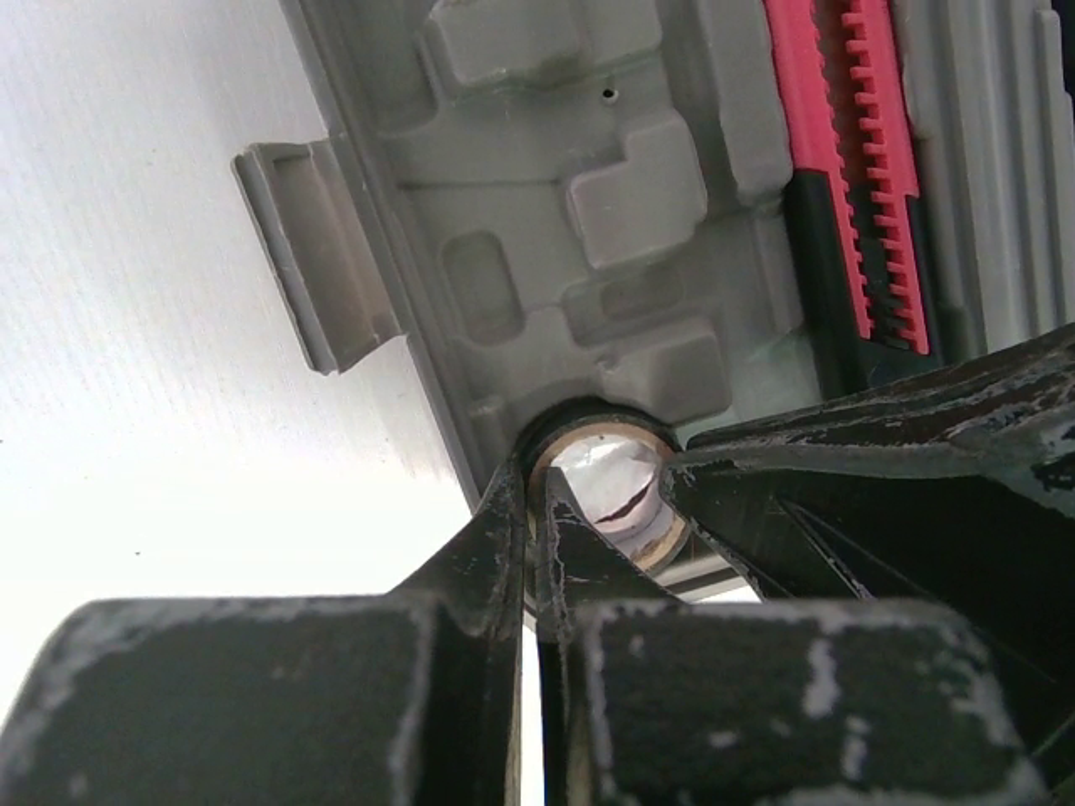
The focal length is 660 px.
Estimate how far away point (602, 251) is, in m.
0.133
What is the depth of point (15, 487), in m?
0.163
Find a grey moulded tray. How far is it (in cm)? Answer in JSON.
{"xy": [540, 192], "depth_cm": 13.6}
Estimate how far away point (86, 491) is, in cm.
16.4
